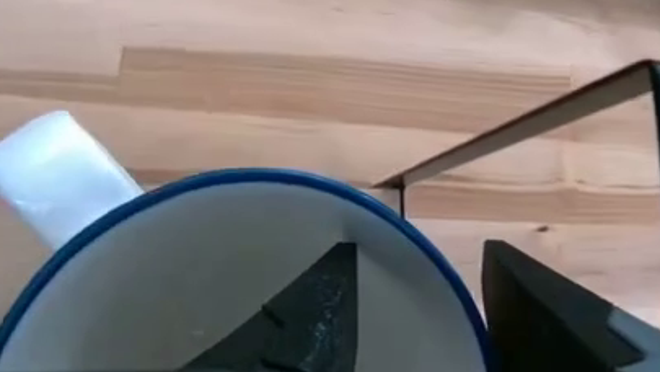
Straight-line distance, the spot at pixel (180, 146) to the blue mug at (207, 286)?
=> 0.139 metres.
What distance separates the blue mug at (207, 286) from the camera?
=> 0.113 metres.
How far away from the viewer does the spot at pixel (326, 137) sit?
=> 0.252 metres.
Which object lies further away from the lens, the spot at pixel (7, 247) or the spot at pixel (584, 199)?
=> The spot at pixel (584, 199).
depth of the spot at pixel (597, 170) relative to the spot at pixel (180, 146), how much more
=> 0.036 metres.
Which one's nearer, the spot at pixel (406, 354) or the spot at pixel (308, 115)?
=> The spot at pixel (406, 354).
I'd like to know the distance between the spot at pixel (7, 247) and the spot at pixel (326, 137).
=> 0.138 metres.
